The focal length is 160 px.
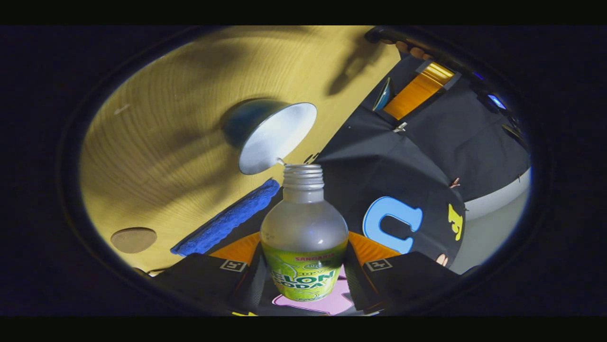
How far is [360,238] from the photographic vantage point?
0.111 meters

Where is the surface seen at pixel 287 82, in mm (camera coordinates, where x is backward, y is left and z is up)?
(-155, 21, 131)

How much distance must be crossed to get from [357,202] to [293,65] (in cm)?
51.9

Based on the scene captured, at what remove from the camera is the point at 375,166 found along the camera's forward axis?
56.1 centimetres

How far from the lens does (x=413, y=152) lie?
1.756 ft

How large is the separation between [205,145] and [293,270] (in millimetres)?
158

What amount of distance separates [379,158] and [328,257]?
57.9 cm

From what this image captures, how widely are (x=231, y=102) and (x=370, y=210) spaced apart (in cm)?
54.6

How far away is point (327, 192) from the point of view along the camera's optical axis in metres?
0.574

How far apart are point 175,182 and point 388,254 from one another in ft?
0.720

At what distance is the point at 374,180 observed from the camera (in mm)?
543

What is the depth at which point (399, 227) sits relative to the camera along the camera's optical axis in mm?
475

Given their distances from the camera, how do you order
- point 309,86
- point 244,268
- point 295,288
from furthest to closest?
point 309,86
point 295,288
point 244,268

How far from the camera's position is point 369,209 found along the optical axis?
20.07 inches

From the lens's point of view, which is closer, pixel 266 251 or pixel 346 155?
pixel 266 251

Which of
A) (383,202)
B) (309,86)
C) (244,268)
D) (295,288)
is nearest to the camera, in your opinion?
(244,268)

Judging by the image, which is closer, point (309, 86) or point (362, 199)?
point (309, 86)

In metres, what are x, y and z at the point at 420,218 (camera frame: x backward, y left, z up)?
(-0.487, -0.498, -0.211)

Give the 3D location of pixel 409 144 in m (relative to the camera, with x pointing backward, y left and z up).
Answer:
(-0.551, -0.472, 0.155)

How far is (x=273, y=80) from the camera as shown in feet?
0.444

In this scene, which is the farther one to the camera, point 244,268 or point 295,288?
point 295,288

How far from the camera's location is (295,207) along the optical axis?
98mm

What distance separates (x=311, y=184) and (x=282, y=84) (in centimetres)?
14.5
